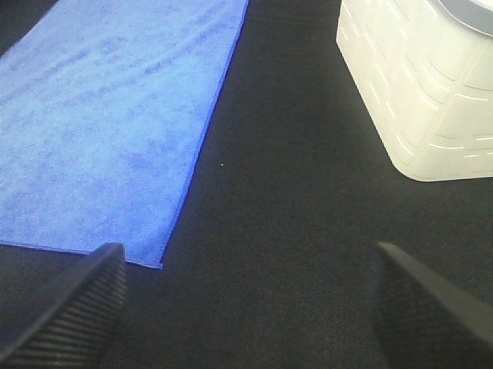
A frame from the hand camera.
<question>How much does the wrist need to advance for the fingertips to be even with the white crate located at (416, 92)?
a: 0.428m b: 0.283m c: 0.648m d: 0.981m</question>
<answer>b</answer>
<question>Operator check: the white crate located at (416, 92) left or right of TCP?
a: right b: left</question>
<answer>a</answer>
